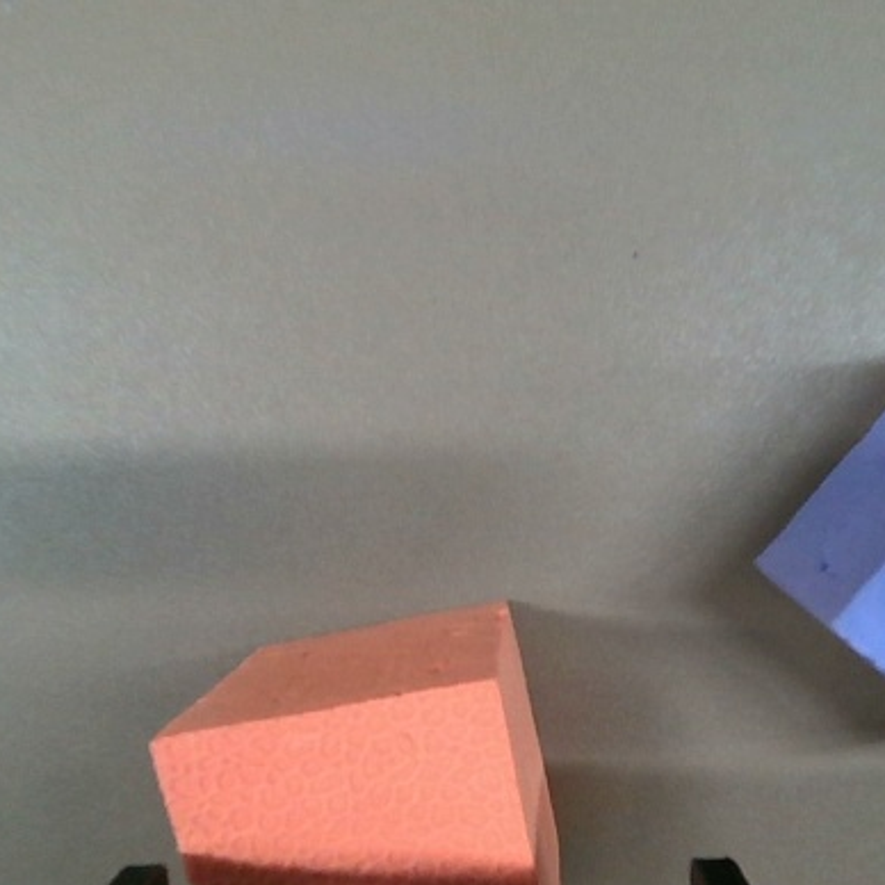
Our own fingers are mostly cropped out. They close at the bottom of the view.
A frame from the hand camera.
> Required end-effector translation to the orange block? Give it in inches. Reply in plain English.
0.4 inches left, 1.0 inches up and 0.7 inches back from the fingertips.
